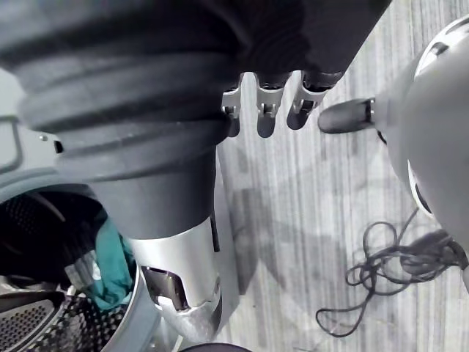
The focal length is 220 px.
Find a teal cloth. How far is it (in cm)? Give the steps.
Location: (111, 291)
Opposite edges: (96, 262), (131, 269)
Span in pixels = sqrt((131 - 96)**2 + (269 - 262)**2) = 36 px
Actual span ~ 6.8 cm
Depth = focal length * actual span / span in pixels = 220 * 6.8 / 36 = 41.6 cm
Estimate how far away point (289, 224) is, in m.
0.600
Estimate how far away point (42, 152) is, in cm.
25.7
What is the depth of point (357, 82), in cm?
53.1
